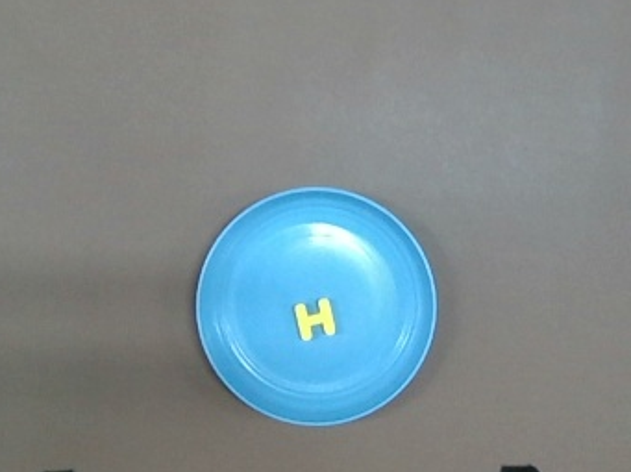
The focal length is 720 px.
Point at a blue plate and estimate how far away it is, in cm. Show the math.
Position in the image: (317, 298)
Edges: (197, 307), (435, 307)
Apparent size = 435 − 197 = 238 px
Actual size ≈ 19.7 cm
Distance from the camera = focal length × actual size ÷ apparent size = 720 × 19.7 ÷ 238 = 59.6 cm
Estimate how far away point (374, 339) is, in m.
0.61
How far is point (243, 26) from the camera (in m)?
0.61
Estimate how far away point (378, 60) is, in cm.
60.8
